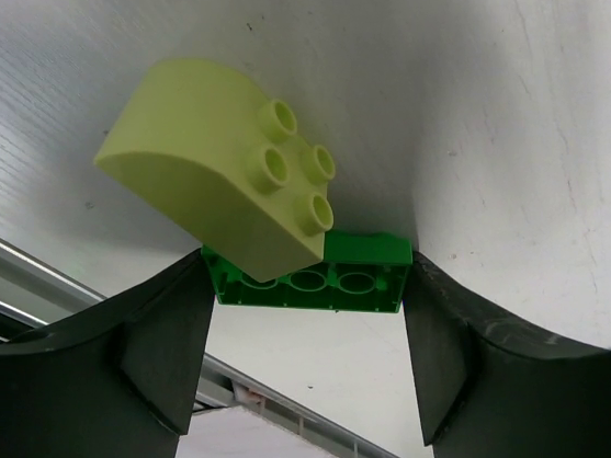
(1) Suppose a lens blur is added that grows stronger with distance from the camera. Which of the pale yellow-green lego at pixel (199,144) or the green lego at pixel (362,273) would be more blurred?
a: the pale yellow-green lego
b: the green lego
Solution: b
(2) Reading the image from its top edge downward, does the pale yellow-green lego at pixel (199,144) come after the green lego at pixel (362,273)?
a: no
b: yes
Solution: a
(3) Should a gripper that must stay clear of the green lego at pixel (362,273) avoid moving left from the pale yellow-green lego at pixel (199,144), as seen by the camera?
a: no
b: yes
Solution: a
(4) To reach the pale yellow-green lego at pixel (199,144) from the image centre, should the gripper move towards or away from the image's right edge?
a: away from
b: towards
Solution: a
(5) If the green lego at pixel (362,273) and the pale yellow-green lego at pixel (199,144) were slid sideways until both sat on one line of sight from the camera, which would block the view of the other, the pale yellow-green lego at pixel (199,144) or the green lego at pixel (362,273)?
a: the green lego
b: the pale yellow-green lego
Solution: b
